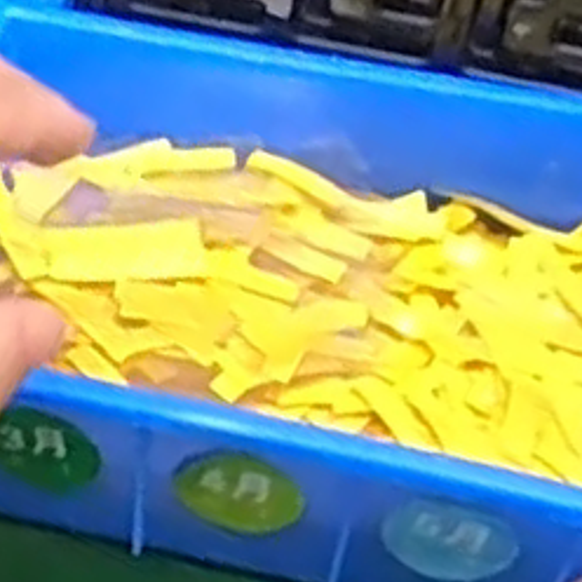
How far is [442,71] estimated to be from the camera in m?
0.377

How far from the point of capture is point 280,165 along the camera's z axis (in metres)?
0.395

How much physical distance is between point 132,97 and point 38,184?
37mm

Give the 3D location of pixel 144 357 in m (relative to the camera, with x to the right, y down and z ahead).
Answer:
(-0.036, 0.016, 0.336)

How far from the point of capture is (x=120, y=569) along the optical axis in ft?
1.110

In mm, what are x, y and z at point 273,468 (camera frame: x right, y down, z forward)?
(-4, 39, 307)

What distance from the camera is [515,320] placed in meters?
0.366

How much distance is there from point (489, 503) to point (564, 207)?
0.120 m

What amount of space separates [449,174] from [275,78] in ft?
0.182

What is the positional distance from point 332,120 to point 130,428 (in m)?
0.123

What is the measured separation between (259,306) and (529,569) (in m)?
0.094

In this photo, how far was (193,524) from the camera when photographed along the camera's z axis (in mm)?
328

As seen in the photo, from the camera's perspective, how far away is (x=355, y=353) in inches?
13.67

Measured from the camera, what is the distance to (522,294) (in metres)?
0.373

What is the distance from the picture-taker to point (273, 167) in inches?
15.53

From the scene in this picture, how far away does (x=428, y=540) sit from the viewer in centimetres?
31.3

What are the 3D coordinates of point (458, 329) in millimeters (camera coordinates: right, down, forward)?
(43, 10, 364)

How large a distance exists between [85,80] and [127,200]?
37 mm
